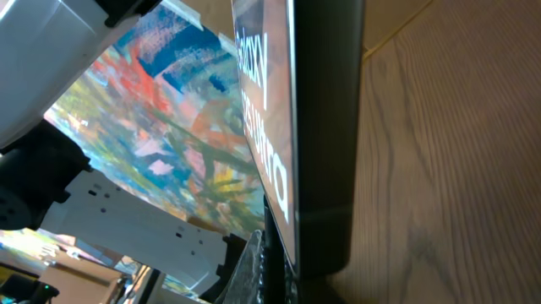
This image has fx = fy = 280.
Work out how far the surface at (538, 135) is from the camera's viewpoint. Answer in cm. Digits only.
26.9
Is the surface at (417, 181) nearer than 50 centimetres to the camera or not? Write 1 for yes and 0 for no.
1
The surface at (517, 139) — depth in cm? Digits only.
28.2
Is the surface at (441, 232) nearer the camera than the surface at (81, 135) is? Write 1 for yes and 0 for no.
1
In this image, which is closer: the surface at (403, 197) or the surface at (68, 186)?
surface at (68, 186)
what's the real distance the surface at (81, 135) to the surface at (417, 181)
Answer in cm. Digits only.
139.5
